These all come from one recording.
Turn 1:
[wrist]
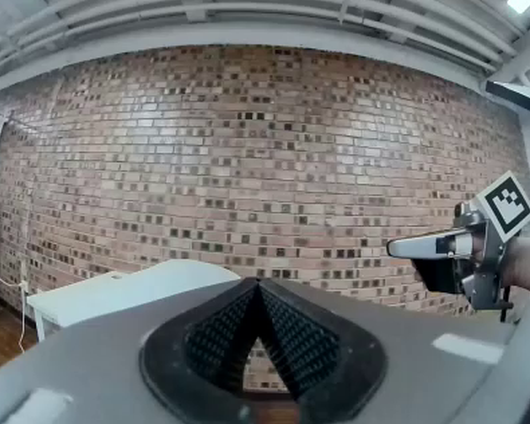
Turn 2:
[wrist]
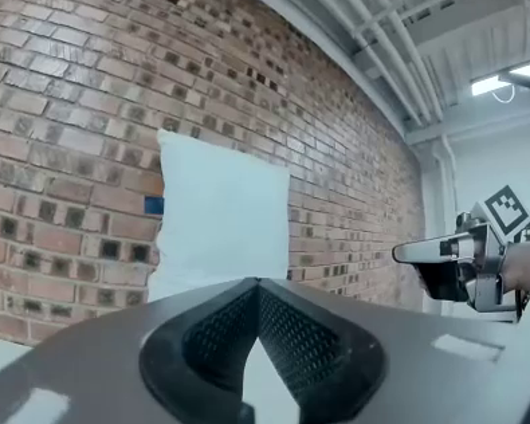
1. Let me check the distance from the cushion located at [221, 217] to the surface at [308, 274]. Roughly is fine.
57 centimeters
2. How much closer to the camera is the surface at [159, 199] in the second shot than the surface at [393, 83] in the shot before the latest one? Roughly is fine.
79 centimeters
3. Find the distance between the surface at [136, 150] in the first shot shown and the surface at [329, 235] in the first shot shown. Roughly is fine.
127 centimeters
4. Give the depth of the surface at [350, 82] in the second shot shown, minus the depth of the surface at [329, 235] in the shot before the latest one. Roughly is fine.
20 centimeters
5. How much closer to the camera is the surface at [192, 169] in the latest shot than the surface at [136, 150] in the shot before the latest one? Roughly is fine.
66 centimeters
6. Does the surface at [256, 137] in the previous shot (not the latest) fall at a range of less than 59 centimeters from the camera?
nope
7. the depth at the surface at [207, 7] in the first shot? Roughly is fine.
90 centimeters
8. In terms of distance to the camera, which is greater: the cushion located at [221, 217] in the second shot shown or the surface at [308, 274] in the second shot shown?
the surface at [308, 274] in the second shot shown
